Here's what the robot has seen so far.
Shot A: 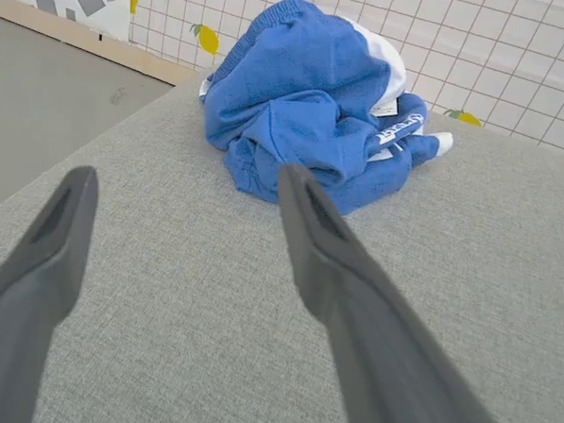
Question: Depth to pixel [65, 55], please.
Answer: Approximately 119.5 centimetres

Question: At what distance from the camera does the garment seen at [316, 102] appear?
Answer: Approximately 32.1 centimetres

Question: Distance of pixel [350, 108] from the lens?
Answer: Approximately 33.9 centimetres

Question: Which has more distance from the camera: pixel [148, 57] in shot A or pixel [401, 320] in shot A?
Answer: Pixel [148, 57] in shot A

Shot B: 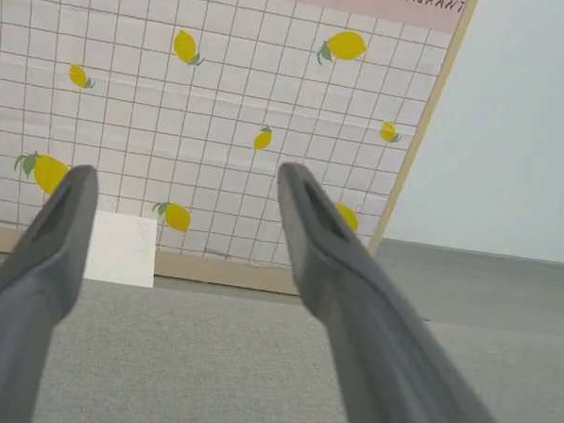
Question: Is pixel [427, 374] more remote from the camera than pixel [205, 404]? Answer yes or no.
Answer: No

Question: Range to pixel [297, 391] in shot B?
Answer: Approximately 37.6 centimetres

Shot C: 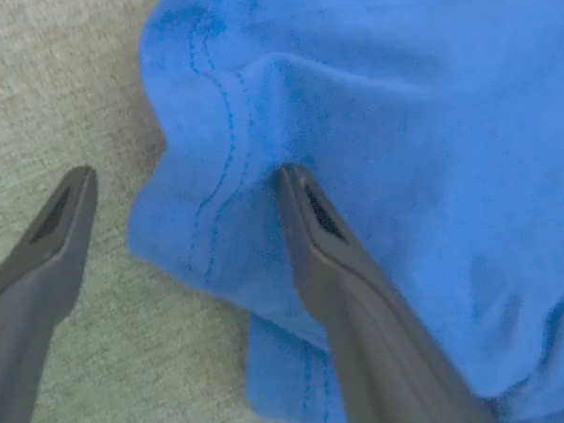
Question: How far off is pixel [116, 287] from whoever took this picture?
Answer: Approximately 11.8 centimetres

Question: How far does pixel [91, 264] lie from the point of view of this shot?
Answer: Approximately 11.4 centimetres

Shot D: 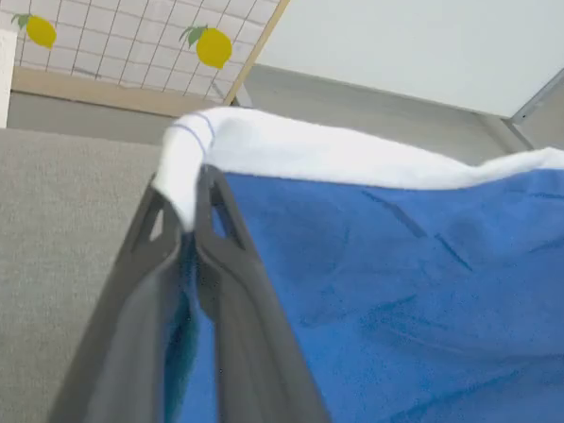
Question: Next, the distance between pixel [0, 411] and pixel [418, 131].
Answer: Approximately 146.6 centimetres

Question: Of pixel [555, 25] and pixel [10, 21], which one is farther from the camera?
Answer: Pixel [555, 25]

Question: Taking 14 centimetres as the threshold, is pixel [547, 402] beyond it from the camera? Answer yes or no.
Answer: Yes

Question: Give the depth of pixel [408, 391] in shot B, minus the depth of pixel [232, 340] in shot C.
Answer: -6.7 centimetres

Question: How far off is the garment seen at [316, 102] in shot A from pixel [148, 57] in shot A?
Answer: Approximately 96.3 centimetres

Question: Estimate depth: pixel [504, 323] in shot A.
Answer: Approximately 29.2 centimetres

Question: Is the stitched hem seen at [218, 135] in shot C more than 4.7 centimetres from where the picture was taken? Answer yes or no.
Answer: Yes

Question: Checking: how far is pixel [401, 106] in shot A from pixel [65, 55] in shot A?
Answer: Approximately 114.3 centimetres

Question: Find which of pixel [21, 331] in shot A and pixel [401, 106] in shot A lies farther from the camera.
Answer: Pixel [401, 106] in shot A

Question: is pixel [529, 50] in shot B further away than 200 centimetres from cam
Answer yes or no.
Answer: No

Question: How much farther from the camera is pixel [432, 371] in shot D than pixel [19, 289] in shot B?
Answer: 16.9 centimetres

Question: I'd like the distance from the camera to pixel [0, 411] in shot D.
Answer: Approximately 22.9 centimetres

